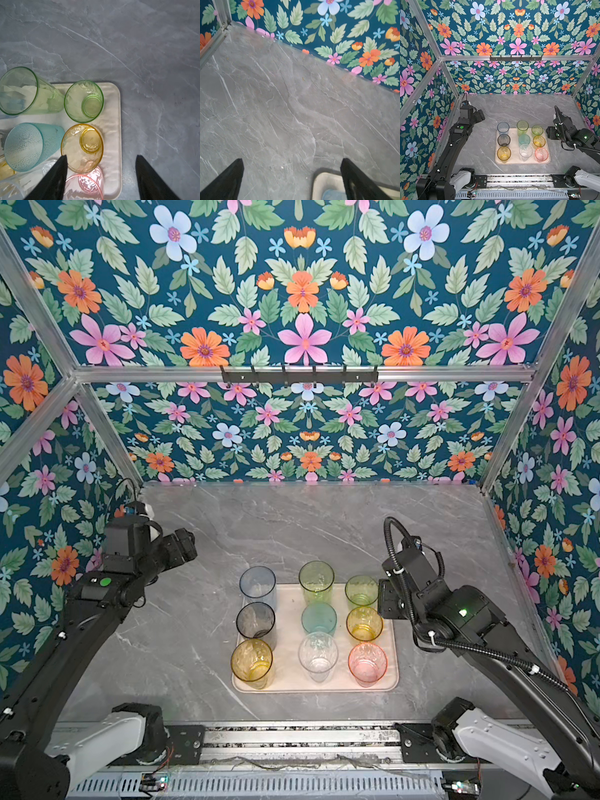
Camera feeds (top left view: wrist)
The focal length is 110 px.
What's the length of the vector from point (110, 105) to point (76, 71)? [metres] About 0.144 metres apart.
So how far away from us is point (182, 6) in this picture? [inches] It's roughly 13.2 inches from the lens.
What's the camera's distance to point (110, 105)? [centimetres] Around 31.4 centimetres.
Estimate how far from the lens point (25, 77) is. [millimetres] Looks like 225 millimetres.
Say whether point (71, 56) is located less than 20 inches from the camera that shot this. Yep.
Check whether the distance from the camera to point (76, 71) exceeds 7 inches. Yep.
